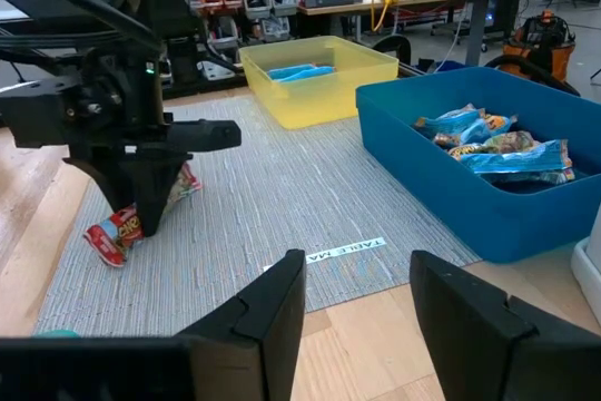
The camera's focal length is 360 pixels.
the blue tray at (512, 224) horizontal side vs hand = Right
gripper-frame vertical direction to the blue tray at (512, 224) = Down
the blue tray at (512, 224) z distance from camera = 9.4 inches
